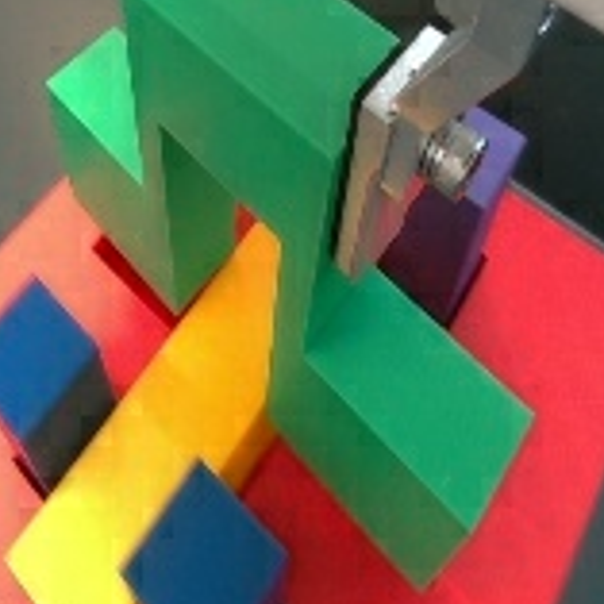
Prompt: is the camera less than 0.5 m away from the board seen at (567, 505)
Response: Yep.

Prompt: is the camera less than 0.27 m away from pixel (217, 109)
Response: Yep.

Prompt: is the camera less than 0.11 m away from pixel (186, 155)
Response: Nope.

Prompt: is the camera less than 0.1 m away from pixel (436, 563)
Response: Nope.

Prompt: is the camera less than 0.08 m away from pixel (267, 594)
Response: Nope.

Prompt: is the camera less than 0.3 m away from pixel (228, 221)
Response: Yep.

